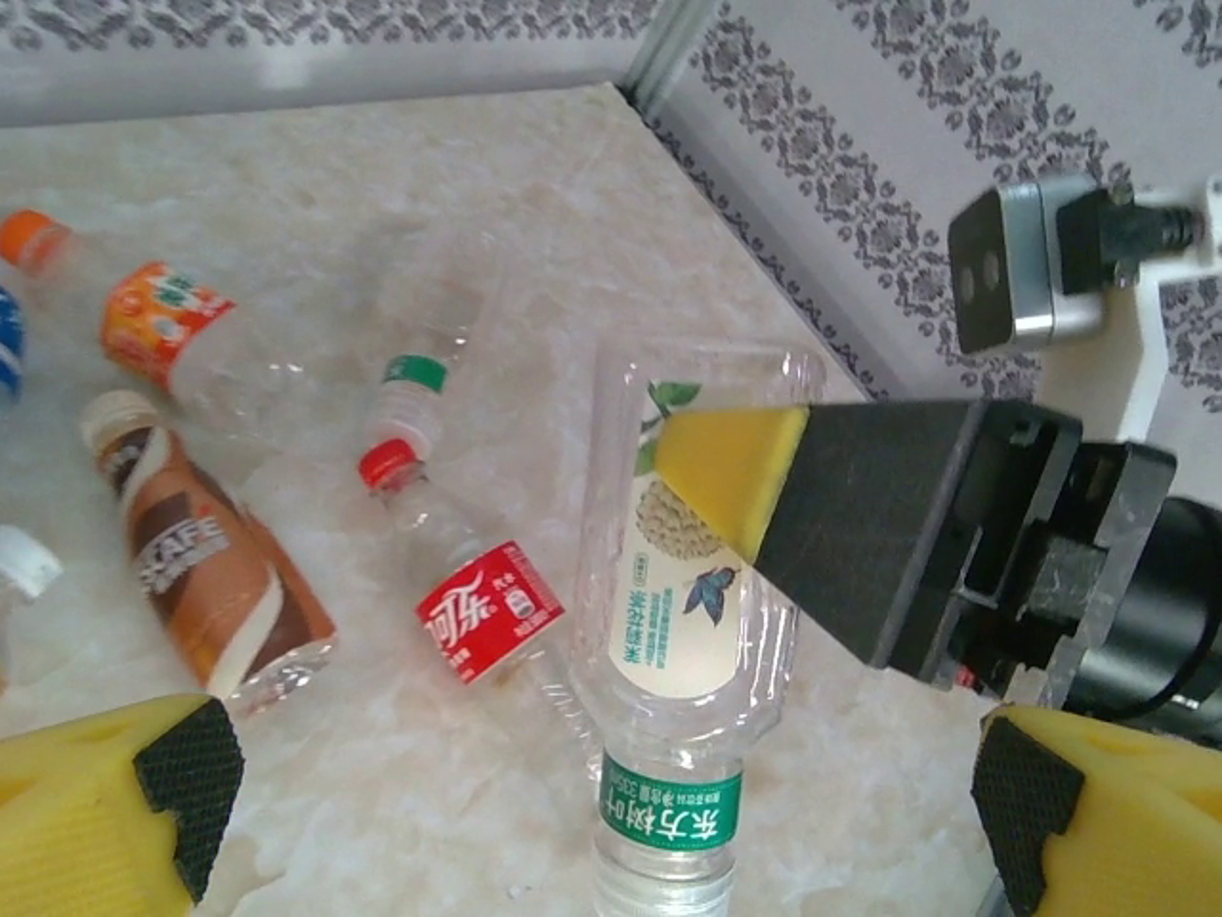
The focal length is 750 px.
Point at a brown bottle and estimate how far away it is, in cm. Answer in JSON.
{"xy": [210, 554], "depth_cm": 31.1}
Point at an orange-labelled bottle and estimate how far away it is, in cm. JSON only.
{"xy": [172, 325], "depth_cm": 35.5}
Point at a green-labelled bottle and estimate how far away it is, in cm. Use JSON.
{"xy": [659, 828], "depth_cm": 19.8}
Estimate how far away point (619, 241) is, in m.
0.628
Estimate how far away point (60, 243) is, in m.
0.365
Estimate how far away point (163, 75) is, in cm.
47.9
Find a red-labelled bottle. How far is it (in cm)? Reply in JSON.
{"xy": [487, 614], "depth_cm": 35.2}
